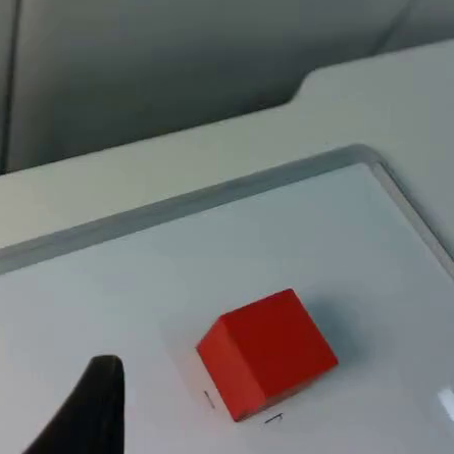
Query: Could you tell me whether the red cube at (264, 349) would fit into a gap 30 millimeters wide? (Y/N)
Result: N
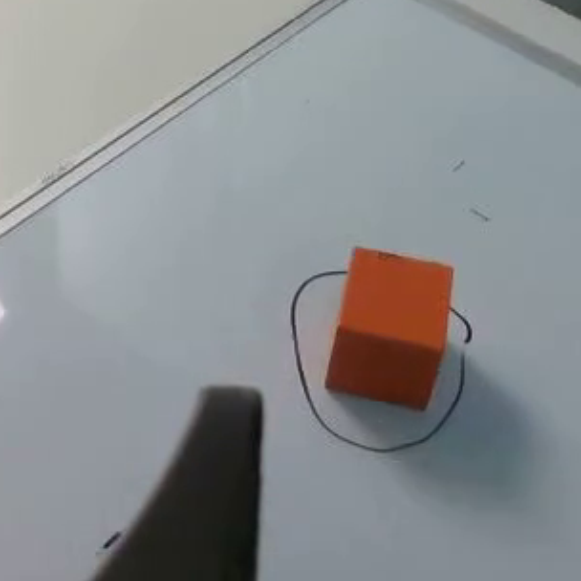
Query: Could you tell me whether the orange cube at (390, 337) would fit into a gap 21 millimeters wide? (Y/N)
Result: N
